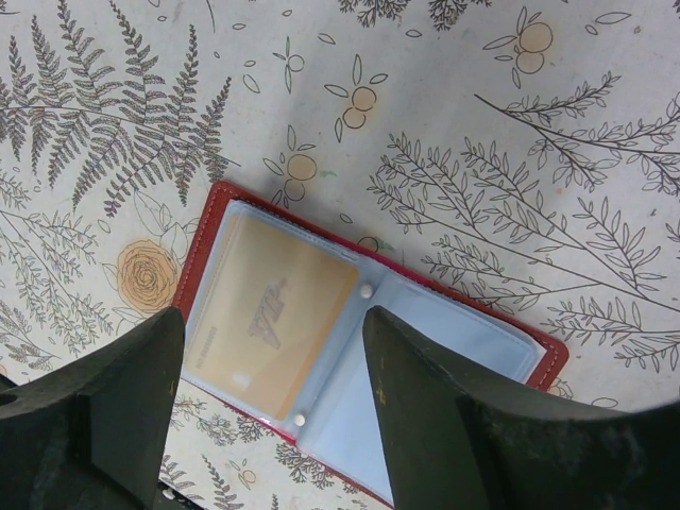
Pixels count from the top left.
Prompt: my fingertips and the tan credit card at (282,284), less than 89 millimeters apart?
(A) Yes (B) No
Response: (A)

